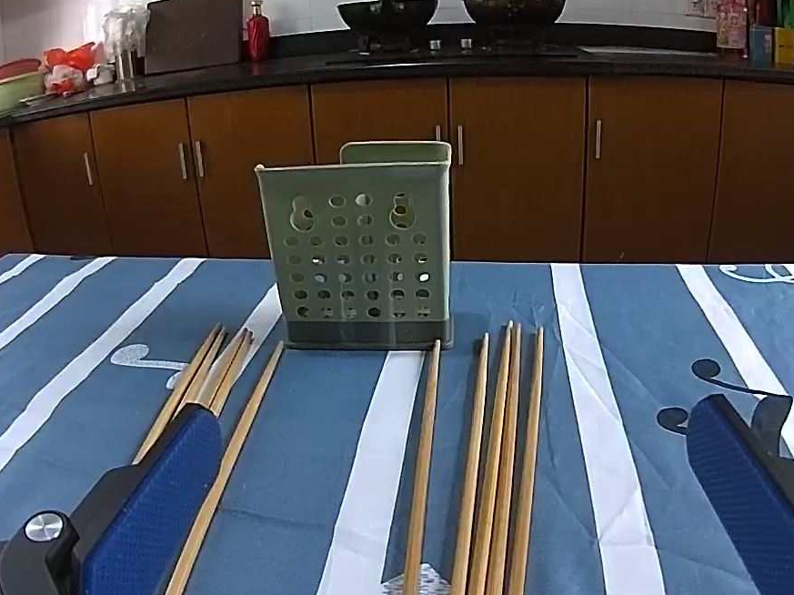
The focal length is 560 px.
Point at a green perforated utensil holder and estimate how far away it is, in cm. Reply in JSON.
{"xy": [357, 233], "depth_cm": 38.1}
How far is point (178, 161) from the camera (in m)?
1.529
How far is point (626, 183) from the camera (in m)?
1.563
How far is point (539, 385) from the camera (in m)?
0.365
